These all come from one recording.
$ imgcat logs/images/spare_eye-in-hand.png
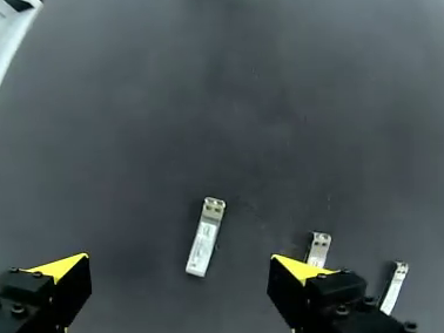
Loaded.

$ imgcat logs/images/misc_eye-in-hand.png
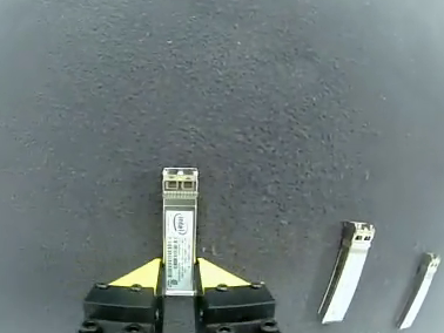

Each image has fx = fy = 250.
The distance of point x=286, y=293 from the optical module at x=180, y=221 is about 6.4 cm.
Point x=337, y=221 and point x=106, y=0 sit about 17.0 cm from each other.
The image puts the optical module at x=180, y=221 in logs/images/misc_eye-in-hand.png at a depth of 9.8 cm.
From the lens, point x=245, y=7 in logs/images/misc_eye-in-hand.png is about 11.2 cm away.
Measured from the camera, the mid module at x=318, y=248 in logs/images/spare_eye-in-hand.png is 16.0 cm away.
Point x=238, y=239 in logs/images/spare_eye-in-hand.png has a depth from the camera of 16.7 cm.
